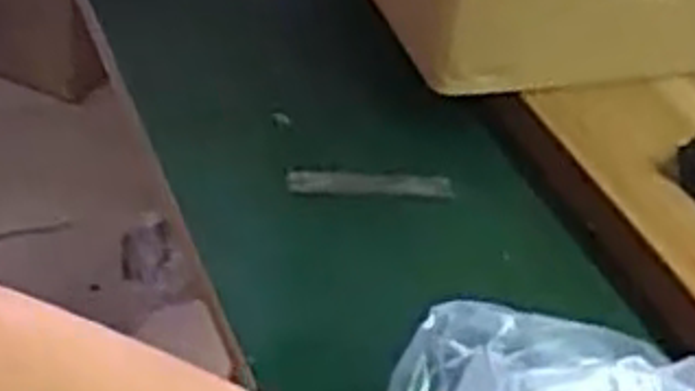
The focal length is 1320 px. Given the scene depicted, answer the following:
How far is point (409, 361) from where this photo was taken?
0.50 m

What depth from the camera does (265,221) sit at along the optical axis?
24.84 inches

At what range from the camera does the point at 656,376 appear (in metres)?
0.45

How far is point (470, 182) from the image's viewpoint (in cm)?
63.3

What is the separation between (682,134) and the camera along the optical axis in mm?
627

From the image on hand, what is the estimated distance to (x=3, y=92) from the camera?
1.81 meters

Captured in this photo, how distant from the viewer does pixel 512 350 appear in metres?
0.48

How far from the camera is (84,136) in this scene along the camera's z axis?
1.72 m

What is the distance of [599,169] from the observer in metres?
0.62
